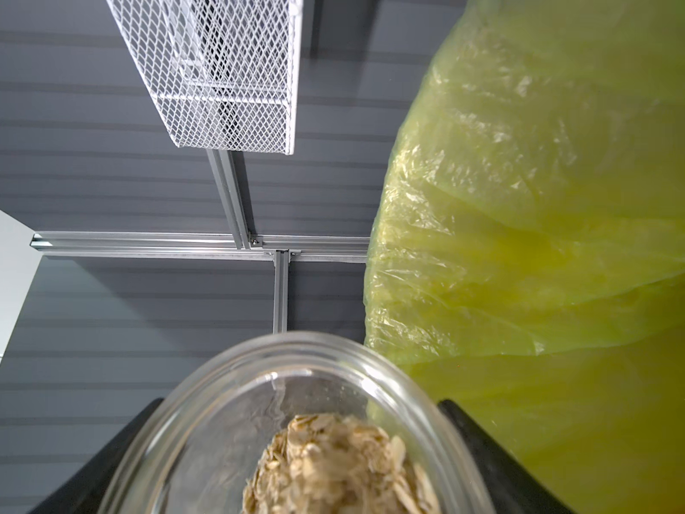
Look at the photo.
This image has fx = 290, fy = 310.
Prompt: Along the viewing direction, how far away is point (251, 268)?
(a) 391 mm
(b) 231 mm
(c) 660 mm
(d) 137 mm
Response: c

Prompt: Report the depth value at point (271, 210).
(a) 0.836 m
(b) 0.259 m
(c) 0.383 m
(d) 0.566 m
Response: d

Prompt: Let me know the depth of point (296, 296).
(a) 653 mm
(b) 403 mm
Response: a

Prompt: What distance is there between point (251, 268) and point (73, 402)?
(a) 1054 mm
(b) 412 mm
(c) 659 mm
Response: b

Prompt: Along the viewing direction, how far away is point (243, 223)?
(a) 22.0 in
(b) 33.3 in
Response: a

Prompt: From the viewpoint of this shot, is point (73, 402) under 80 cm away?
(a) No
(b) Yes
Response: b

